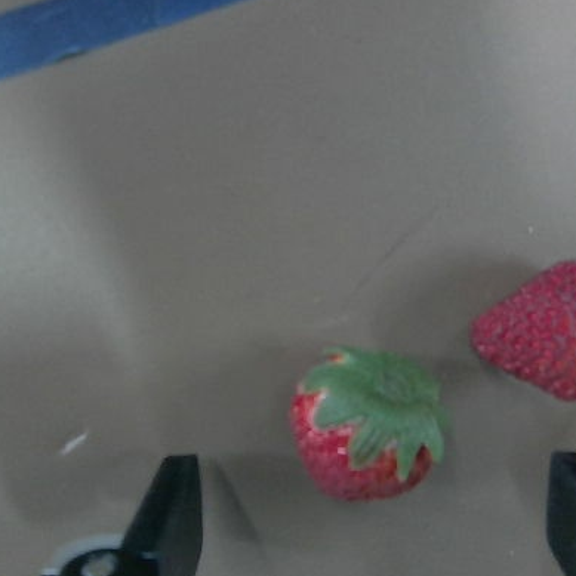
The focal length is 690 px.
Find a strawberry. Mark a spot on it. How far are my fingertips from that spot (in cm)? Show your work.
Where the fingertips would meet: pixel (375, 479), depth ≈ 15.9 cm
Strawberry: pixel (367, 416), depth ≈ 13.1 cm
Ahead = object depth - fingertip depth = 13.1 - 15.9 = -2.8 cm
Right of the fingertips ≈ -0.4 cm
Down from the fingertips ≈ -1.9 cm
Distance = √(ahead² + right² + down²) = √((-2.8)² + (-0.4)² + (-1.9)²) = 3.4 cm
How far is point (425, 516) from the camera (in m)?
0.17
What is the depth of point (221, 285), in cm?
14.1
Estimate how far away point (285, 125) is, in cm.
13.7
